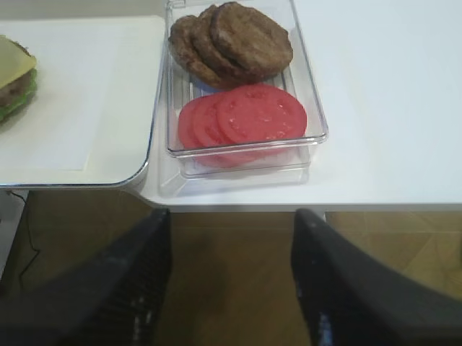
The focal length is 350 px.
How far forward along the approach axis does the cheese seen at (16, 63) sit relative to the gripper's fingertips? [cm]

25.6cm

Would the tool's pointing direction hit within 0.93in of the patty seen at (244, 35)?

no

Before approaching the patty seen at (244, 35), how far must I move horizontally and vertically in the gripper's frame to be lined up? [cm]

1.3cm right, 5.6cm up

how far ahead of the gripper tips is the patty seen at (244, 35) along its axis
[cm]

26.1cm

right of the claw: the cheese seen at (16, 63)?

no

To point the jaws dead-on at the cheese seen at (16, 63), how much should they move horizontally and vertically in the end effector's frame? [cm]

20.9cm left, 3.0cm up

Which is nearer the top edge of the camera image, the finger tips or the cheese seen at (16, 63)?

the cheese seen at (16, 63)

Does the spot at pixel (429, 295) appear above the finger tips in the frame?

no

